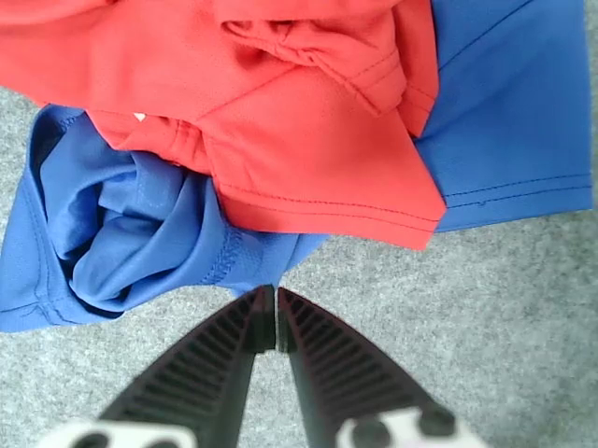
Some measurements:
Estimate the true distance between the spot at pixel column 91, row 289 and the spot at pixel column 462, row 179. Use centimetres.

The spot at pixel column 91, row 289 and the spot at pixel column 462, row 179 are 16.4 centimetres apart.

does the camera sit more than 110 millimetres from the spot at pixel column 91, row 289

Yes

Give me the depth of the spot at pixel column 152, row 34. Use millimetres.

The spot at pixel column 152, row 34 lies at roughly 150 millimetres from the camera.

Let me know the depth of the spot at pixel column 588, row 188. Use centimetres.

The range from the camera to the spot at pixel column 588, row 188 is 19.8 centimetres.

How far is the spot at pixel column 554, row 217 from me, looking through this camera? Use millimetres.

Seen from the camera, the spot at pixel column 554, row 217 lies at a depth of 207 millimetres.

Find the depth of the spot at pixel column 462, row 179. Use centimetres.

Seen from the camera, the spot at pixel column 462, row 179 lies at a depth of 19.9 centimetres.

